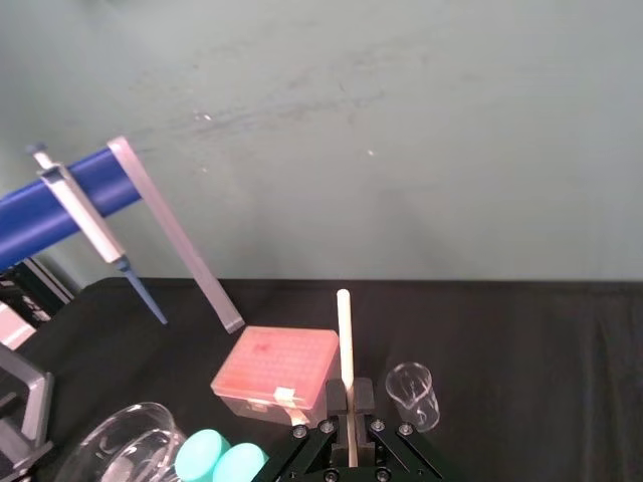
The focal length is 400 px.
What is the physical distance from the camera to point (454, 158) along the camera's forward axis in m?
0.676

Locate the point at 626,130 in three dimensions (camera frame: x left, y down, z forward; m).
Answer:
(-0.427, -0.167, 0.556)

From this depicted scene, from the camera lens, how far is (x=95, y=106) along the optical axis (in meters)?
0.905

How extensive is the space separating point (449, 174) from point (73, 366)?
69.2cm

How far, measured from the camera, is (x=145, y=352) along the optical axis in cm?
57.7

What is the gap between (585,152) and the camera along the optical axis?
594 mm

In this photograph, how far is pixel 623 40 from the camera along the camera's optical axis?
49.7 cm

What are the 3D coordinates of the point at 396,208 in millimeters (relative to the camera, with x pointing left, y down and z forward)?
(-141, -77, 786)

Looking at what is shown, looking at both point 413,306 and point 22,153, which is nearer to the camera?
point 413,306

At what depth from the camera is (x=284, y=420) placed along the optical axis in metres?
0.391

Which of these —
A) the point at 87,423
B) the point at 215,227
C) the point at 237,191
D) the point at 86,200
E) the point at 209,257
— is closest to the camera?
the point at 86,200

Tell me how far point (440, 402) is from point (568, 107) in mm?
467

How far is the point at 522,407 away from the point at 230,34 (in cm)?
69.6

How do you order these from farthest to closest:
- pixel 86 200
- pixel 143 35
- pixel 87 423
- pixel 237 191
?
pixel 237 191, pixel 143 35, pixel 87 423, pixel 86 200

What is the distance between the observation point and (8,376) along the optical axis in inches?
25.67

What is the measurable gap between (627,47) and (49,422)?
35.26 inches

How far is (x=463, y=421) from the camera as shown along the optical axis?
344 millimetres

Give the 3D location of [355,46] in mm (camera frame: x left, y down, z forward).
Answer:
(-47, -316, 619)

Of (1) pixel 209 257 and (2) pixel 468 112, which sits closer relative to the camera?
(2) pixel 468 112

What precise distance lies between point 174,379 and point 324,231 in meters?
0.480

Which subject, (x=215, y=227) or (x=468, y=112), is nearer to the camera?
(x=468, y=112)

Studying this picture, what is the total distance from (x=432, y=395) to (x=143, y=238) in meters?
1.090

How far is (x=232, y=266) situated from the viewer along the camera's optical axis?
110.5 centimetres
